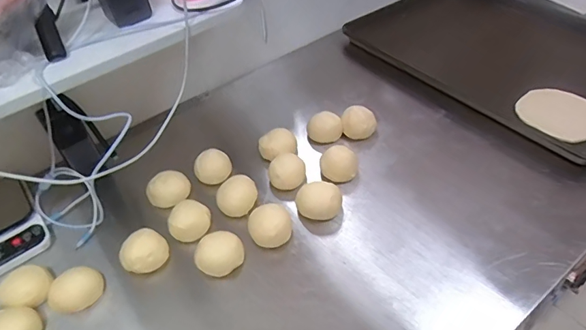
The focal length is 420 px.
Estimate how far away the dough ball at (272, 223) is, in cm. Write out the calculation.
Edge pixels: (247, 225), (292, 225)
Real size ≈ 6.6 cm
Size in the image = 292 − 247 = 45 px
Depth = focal length × real size / size in the image = 420 × 6.6 / 45 = 61.6 cm
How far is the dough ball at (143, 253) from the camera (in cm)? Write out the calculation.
Edge pixels: (119, 251), (169, 251)
Real size ≈ 7.1 cm
Size in the image = 169 − 119 = 50 px
Depth = focal length × real size / size in the image = 420 × 7.1 / 50 = 59.6 cm
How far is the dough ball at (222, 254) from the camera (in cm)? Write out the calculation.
Edge pixels: (194, 254), (245, 254)
Real size ≈ 7.0 cm
Size in the image = 245 − 194 = 51 px
Depth = focal length × real size / size in the image = 420 × 7.0 / 51 = 57.6 cm
